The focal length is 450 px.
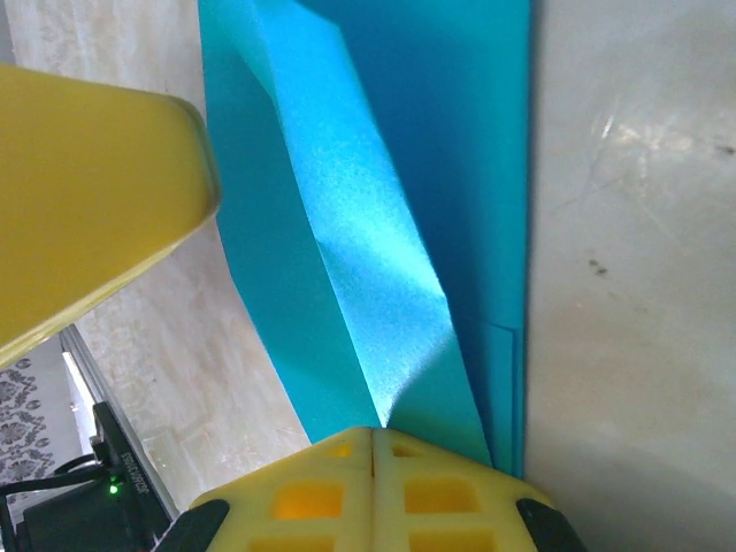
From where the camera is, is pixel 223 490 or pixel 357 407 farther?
pixel 357 407

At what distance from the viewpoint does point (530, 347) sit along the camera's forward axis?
66 millimetres

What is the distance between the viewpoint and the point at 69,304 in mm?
47

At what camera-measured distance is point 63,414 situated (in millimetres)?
577

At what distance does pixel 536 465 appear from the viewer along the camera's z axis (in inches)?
2.72

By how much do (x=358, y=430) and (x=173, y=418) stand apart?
0.558ft

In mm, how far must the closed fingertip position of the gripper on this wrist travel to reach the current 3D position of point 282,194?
59

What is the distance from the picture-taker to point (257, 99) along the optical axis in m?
0.104

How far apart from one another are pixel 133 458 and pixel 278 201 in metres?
0.308

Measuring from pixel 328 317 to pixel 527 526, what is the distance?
0.056m

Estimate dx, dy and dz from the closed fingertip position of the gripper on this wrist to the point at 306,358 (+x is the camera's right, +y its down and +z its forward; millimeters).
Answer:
(-16, -17, 17)

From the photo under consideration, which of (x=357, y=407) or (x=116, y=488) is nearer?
(x=357, y=407)

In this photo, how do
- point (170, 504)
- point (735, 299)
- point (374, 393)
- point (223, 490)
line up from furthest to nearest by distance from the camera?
point (170, 504), point (374, 393), point (223, 490), point (735, 299)

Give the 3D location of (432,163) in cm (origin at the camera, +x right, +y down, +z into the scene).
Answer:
(1.0, -1.8, 6.8)

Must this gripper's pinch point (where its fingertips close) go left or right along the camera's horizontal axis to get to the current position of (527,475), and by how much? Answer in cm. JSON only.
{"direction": "right", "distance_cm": 2.5}

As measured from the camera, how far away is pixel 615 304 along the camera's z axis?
0.056m

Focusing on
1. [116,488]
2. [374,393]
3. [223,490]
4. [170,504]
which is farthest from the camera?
[116,488]

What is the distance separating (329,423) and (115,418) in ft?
1.090

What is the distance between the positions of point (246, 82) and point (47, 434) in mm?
650

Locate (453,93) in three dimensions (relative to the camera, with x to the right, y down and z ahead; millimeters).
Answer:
(12, -26, 63)

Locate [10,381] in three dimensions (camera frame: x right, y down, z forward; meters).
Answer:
(-0.420, 0.118, 0.525)

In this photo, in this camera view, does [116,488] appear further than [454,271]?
Yes

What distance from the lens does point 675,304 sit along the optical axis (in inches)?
2.00

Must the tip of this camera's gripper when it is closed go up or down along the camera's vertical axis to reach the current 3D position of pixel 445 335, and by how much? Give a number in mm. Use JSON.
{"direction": "up", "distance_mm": 26}

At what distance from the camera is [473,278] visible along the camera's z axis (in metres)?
0.069

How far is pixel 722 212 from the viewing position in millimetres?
46

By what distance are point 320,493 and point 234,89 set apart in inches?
3.67
